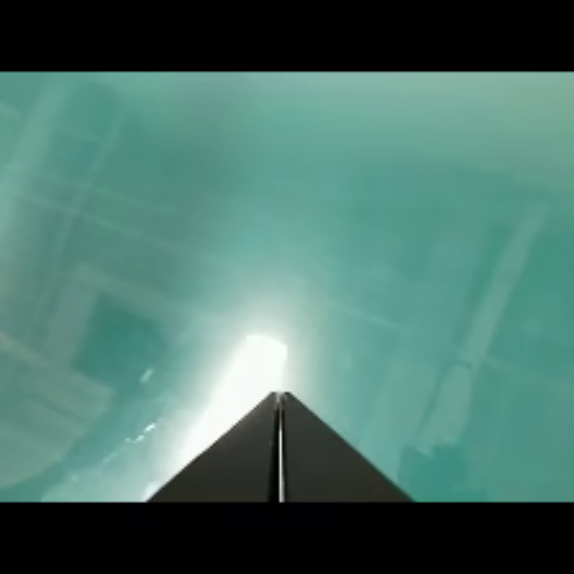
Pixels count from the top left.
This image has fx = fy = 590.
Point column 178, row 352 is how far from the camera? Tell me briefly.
Roughly 40.5 centimetres.
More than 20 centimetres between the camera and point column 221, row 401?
Yes.
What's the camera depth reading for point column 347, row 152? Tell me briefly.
Maybe 41.5 centimetres.
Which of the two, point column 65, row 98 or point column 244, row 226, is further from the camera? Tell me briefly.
Point column 65, row 98, by depth.
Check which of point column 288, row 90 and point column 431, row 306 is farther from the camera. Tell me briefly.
It's point column 288, row 90.
